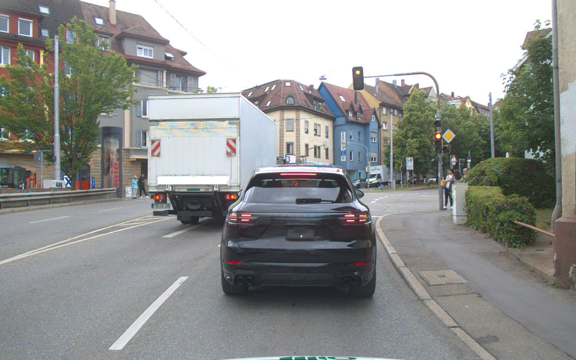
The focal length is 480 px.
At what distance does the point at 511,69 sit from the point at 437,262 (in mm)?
11245

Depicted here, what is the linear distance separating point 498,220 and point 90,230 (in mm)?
10232

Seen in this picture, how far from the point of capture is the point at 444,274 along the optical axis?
712cm

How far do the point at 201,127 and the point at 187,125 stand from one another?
38 cm

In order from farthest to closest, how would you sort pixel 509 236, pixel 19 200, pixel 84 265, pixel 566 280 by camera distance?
pixel 19 200
pixel 509 236
pixel 84 265
pixel 566 280

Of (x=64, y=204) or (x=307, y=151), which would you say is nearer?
(x=64, y=204)

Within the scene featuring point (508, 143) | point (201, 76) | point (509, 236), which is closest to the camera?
point (509, 236)

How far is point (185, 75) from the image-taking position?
5741 cm

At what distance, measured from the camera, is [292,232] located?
5.53 meters

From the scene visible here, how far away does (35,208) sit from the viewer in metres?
22.3

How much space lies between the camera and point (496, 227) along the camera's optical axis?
31.6ft

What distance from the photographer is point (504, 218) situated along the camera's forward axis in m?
8.82

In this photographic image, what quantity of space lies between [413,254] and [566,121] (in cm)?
343

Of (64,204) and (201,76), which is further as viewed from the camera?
(201,76)

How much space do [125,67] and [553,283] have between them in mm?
27149

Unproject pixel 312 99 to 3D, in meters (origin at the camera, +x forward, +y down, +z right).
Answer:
(73.51, -11.26, 2.93)

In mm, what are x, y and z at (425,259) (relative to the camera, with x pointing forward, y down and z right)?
(8123, 1324, 2232)

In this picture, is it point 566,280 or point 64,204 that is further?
point 64,204

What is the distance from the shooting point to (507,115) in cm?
1740

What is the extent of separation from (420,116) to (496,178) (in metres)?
50.1

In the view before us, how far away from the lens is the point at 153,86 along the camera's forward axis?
5445 cm

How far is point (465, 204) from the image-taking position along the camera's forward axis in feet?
42.3

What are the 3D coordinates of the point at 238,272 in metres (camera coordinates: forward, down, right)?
(5.55, 1.04, -0.62)
